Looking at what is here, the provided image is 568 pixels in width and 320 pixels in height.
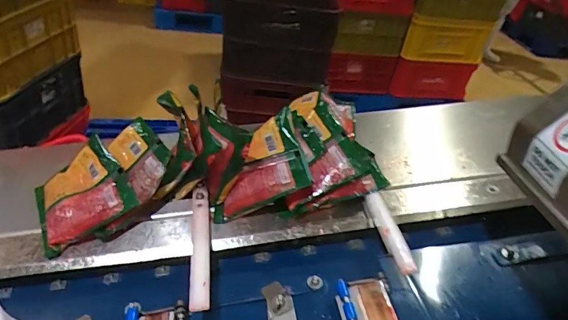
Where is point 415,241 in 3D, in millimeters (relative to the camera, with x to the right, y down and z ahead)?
(175, 108, 548)

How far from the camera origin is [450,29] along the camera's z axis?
7.136 feet

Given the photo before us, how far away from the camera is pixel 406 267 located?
0.473 m

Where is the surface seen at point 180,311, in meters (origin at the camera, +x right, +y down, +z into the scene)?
(-0.115, 0.168, 0.457)

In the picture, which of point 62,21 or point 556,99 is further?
point 62,21

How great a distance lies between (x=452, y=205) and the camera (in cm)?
56.5

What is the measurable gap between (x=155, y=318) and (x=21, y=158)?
16.38 inches

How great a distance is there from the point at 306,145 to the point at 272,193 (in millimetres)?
88

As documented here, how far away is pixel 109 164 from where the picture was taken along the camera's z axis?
0.559 meters

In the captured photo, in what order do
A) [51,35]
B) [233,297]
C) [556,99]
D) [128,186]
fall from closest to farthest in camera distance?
1. [556,99]
2. [233,297]
3. [128,186]
4. [51,35]

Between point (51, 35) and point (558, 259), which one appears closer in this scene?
point (558, 259)

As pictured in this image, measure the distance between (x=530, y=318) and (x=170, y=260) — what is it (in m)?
0.437

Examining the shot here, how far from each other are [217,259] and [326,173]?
0.181 m

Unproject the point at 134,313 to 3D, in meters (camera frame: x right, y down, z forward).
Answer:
(-0.164, 0.167, 0.450)

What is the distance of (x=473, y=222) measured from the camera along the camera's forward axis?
55.4 centimetres

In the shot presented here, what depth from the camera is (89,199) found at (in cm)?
54.0

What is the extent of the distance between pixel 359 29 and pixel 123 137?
189.7 cm

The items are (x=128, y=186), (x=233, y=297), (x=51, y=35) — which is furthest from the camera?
(x=51, y=35)

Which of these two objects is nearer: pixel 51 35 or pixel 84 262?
pixel 84 262

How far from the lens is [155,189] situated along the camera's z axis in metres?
0.549

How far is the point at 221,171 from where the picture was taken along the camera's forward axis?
53.8 centimetres

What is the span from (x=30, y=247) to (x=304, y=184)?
14.01 inches

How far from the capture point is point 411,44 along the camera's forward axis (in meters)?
2.215
